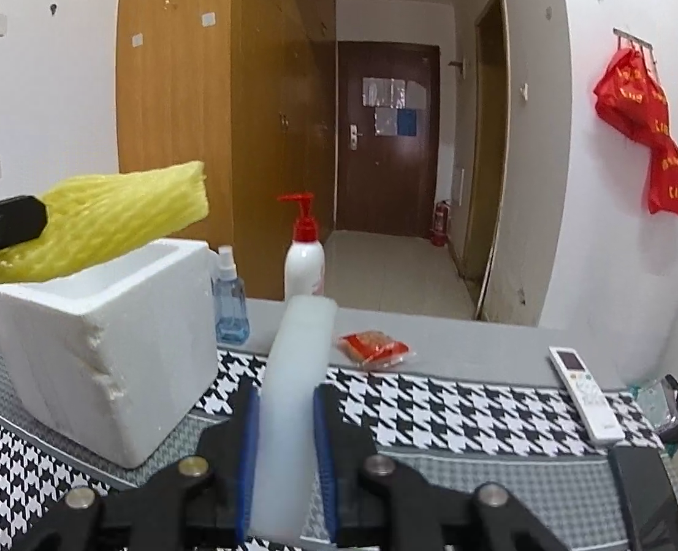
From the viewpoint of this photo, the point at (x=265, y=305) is 0.59 m away.
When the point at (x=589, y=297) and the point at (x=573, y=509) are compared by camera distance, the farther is the point at (x=589, y=297).
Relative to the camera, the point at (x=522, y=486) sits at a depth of 0.27 m.
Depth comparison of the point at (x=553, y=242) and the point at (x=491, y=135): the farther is the point at (x=491, y=135).
